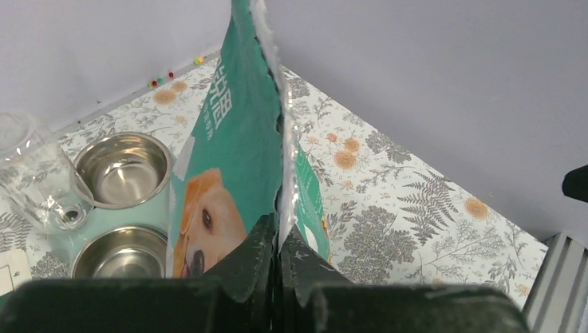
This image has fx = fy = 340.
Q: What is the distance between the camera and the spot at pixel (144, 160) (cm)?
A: 51.5 centimeters
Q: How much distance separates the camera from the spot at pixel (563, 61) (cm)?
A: 46.5 centimeters
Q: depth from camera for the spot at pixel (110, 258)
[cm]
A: 41.2 centimeters
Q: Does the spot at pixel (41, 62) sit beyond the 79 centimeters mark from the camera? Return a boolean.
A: False
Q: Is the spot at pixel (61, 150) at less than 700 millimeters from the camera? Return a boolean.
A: True
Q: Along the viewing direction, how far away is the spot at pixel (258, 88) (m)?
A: 0.171 meters
